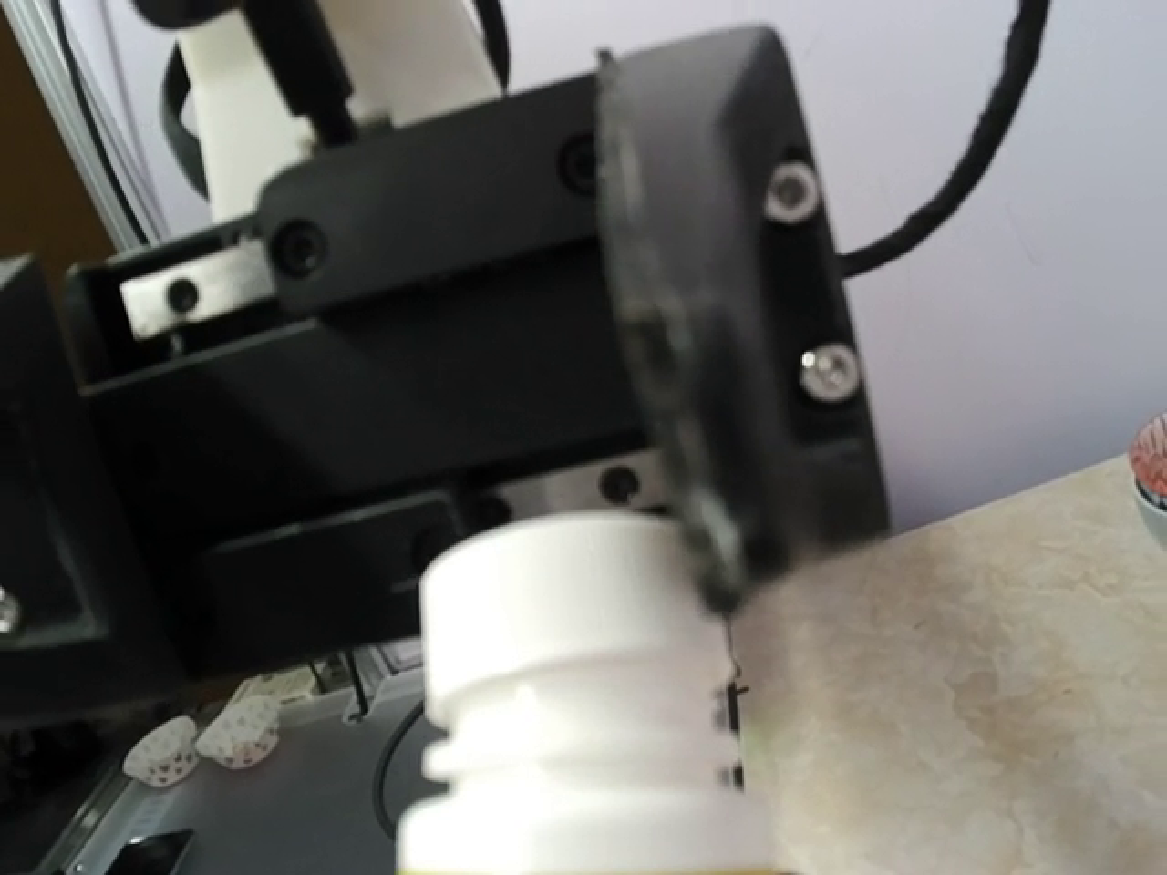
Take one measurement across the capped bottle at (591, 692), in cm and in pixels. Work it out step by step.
Physical size: about 2.6 cm
Endpoints: (425, 692), (726, 692)
Apparent size = 726 - 425 = 301 px
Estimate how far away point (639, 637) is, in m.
0.072
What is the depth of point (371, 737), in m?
0.669
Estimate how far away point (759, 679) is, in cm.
55.5
